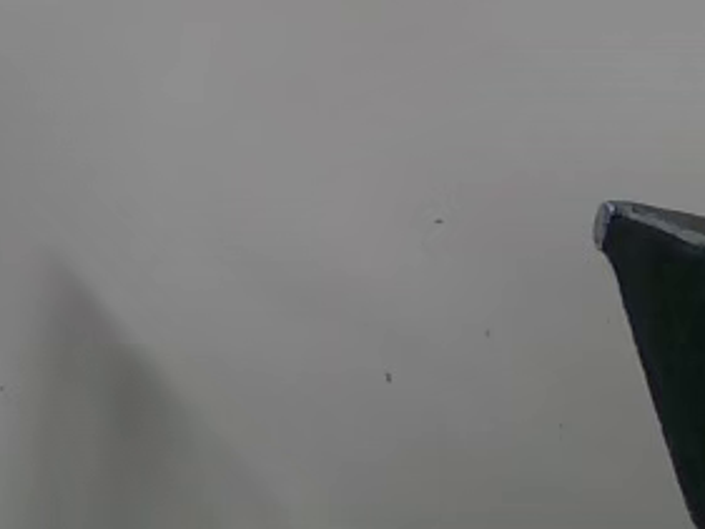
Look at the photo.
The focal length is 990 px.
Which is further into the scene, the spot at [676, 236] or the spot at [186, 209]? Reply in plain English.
The spot at [186, 209] is farther.

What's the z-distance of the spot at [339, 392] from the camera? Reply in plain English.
Estimated at 12.1 centimetres.

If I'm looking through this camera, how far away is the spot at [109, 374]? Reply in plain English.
Depth: 12.6 centimetres.

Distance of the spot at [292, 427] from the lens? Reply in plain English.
It's roughly 12.1 centimetres from the lens.

